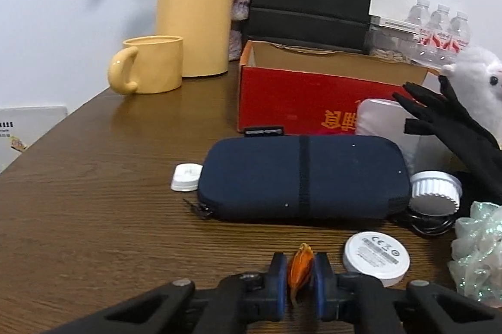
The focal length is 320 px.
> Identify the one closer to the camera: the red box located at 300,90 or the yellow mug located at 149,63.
the red box
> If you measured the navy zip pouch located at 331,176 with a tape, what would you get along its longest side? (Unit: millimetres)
about 137 millimetres
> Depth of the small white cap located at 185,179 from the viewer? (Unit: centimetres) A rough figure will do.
about 23 centimetres
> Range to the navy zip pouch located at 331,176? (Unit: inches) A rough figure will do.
about 8 inches
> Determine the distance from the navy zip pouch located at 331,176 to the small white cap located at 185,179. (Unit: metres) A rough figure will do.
about 0.11 metres
